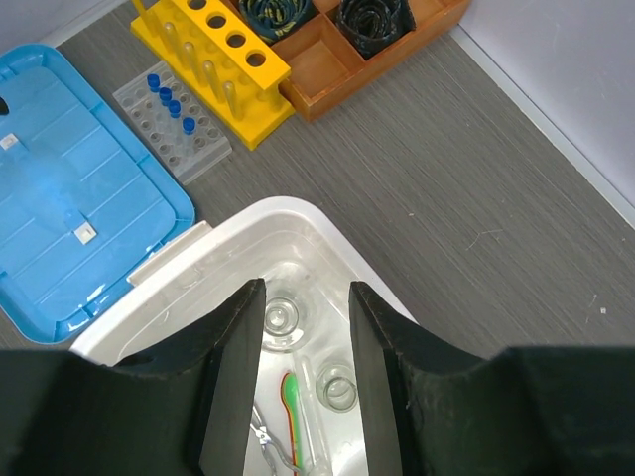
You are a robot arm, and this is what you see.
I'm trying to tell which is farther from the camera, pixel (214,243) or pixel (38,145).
pixel (38,145)

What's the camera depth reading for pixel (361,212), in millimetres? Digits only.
485

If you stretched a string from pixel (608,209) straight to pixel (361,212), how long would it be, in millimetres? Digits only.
320

